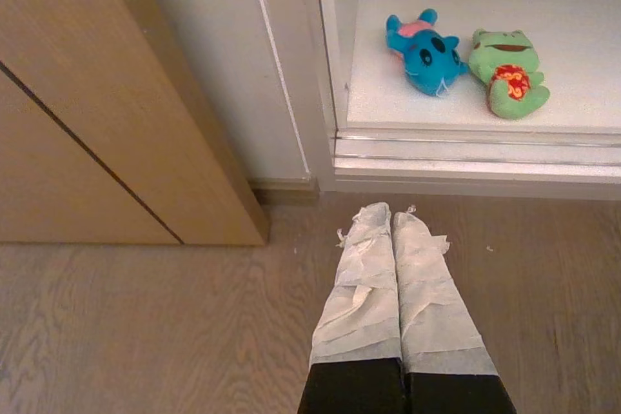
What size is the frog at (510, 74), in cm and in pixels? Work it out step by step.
Physical size ~ 17.8 cm
Edges: (487, 31), (530, 112)
Size in pixels = sqrt((530 - 487)**2 + (112 - 31)**2) = 92 px
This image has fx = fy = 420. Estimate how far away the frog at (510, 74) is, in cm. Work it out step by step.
Depth = focal length * physical size / size in pixels = 420 * 17.8 / 92 = 81.3 cm
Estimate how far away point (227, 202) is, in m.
0.637
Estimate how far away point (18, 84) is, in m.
0.424
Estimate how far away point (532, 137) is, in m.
0.791
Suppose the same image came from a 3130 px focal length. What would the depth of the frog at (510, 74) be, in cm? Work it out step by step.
Depth = focal length * physical size / size in pixels = 3130 * 17.8 / 92 = 605.6 cm
